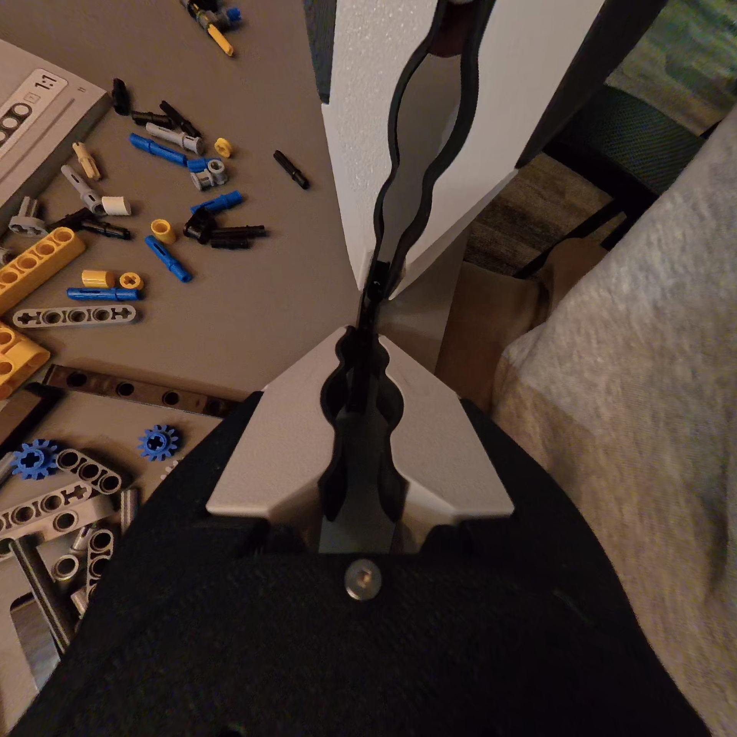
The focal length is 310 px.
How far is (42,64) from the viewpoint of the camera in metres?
0.140

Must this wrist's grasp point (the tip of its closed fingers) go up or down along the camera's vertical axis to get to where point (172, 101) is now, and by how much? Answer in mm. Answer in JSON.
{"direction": "up", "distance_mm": 122}

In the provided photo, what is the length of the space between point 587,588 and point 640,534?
82 millimetres

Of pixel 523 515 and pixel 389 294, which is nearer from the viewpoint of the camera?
pixel 523 515

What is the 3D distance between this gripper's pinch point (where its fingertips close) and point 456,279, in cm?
6.6

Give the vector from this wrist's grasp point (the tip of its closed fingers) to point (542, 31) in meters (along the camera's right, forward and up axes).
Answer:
(0.043, -0.076, 0.069)

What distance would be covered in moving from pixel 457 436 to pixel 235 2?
274 millimetres

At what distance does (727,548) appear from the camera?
101 millimetres

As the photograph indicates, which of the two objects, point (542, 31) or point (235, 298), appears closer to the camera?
point (542, 31)

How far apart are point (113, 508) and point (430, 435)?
11.7 cm

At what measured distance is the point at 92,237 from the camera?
134 millimetres

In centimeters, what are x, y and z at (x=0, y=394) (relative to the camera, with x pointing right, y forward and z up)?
(-13.1, 11.0, -0.9)

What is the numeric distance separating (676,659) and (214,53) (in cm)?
32.9

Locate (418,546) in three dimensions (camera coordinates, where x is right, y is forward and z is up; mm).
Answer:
(23, 141, -81)

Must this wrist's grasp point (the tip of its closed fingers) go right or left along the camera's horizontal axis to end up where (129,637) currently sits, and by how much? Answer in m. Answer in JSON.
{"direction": "left", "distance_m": 0.036}

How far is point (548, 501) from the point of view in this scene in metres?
0.066

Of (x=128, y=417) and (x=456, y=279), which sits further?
(x=456, y=279)

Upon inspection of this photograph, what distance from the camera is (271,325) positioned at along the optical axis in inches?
5.69

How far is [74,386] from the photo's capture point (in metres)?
0.115

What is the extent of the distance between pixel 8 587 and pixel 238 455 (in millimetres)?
105

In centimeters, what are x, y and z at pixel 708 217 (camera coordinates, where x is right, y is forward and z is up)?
(13.7, 12.5, 6.1)

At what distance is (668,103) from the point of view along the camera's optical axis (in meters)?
1.589

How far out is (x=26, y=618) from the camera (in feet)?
0.318

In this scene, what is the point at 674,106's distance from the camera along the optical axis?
5.242ft

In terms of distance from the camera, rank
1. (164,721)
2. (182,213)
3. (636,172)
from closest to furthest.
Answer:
(164,721)
(182,213)
(636,172)

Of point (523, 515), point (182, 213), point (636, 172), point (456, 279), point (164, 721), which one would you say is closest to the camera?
point (164, 721)

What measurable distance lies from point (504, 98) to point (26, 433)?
0.191m
